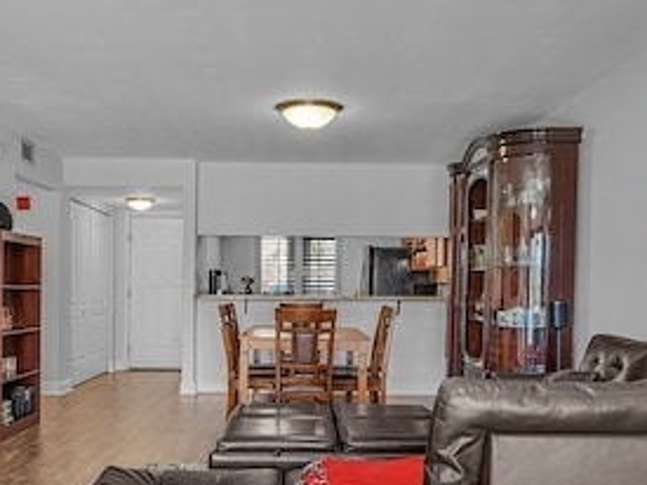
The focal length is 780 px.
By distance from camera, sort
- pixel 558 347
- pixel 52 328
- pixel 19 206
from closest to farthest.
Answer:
pixel 558 347 < pixel 19 206 < pixel 52 328

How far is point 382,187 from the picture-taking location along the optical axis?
27.0 feet

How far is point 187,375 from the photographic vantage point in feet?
25.5

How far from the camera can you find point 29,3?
12.1ft

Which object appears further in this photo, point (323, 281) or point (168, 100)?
point (323, 281)

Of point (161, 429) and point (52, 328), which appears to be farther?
point (52, 328)

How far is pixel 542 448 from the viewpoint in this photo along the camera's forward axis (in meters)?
1.88

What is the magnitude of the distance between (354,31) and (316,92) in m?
1.27

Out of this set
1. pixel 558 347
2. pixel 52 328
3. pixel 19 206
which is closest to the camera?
pixel 558 347

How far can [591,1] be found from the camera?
3730 mm

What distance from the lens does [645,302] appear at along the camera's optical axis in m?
4.34

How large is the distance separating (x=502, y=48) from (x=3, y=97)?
134 inches

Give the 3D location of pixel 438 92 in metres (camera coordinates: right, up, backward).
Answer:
(0.77, 1.00, -5.40)

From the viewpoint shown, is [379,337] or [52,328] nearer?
[379,337]

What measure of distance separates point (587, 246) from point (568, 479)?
3568 millimetres

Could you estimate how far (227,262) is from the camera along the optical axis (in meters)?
8.71

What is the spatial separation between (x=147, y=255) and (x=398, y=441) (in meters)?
7.37

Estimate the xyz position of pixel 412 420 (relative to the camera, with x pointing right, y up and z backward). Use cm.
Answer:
(42, -86, -373)

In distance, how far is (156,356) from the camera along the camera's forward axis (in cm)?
1013

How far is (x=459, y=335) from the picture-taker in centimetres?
678

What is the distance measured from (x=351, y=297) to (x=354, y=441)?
445cm

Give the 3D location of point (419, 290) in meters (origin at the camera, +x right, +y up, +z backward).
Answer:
(1.02, -0.53, -8.40)

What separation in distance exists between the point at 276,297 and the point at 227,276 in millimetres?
988
